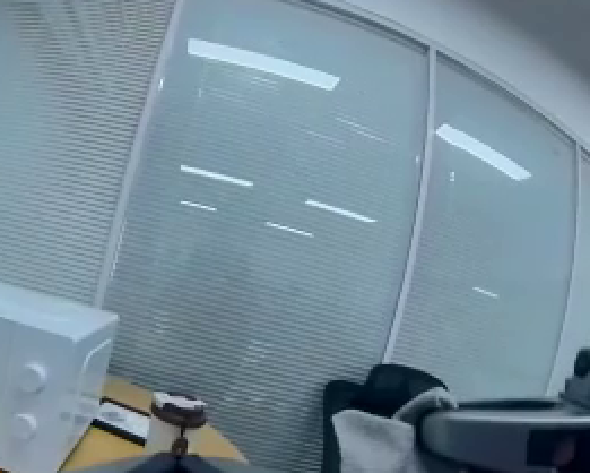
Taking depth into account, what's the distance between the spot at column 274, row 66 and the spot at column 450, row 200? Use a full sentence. The 3D distance between the spot at column 274, row 66 and the spot at column 450, row 200 comes to 88 centimeters.
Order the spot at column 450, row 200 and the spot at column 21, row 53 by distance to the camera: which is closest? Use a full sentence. In the depth comparison of the spot at column 450, row 200 and the spot at column 21, row 53, the closer one is the spot at column 21, row 53.
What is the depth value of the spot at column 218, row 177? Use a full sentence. The spot at column 218, row 177 sits 118 centimeters from the camera.
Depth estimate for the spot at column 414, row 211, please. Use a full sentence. The camera sees the spot at column 414, row 211 at a depth of 143 centimeters.
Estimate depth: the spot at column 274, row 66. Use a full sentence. In this image, the depth of the spot at column 274, row 66 is roughly 131 centimeters.
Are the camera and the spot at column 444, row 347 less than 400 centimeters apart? yes
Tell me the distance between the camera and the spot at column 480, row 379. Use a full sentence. The distance between the lens and the spot at column 480, row 379 is 148 centimeters.
